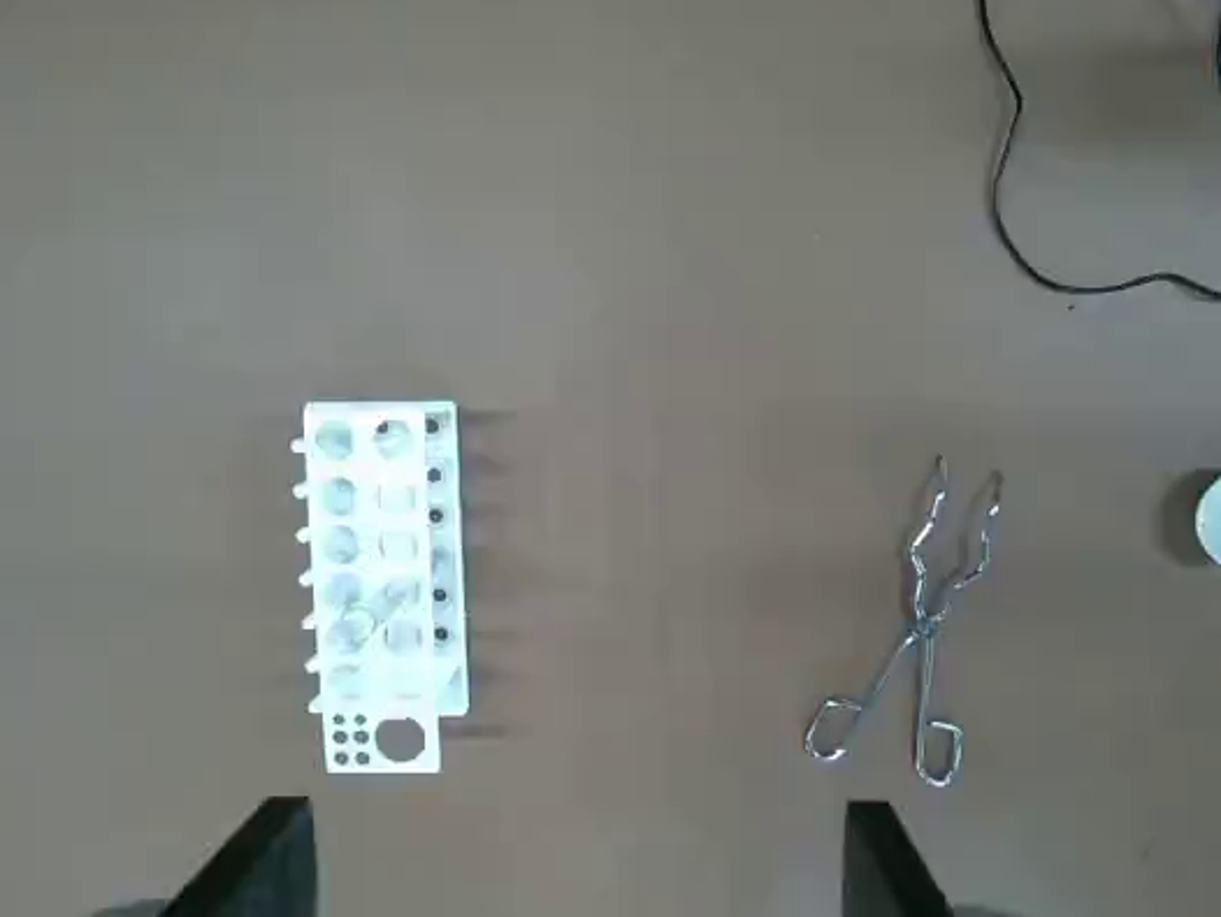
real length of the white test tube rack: 22.5 cm
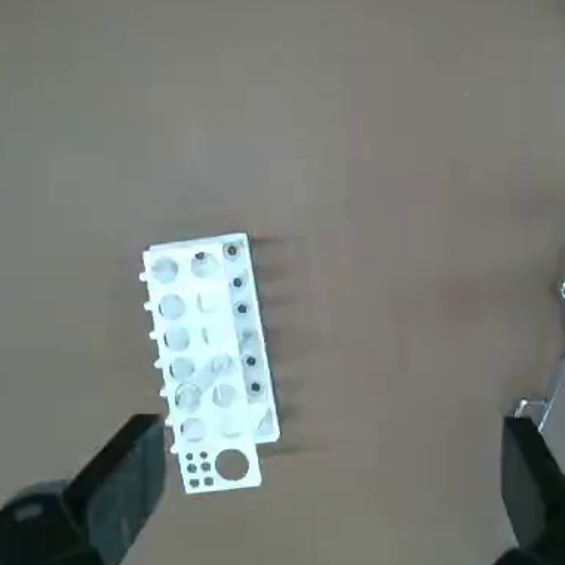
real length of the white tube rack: 22.8 cm
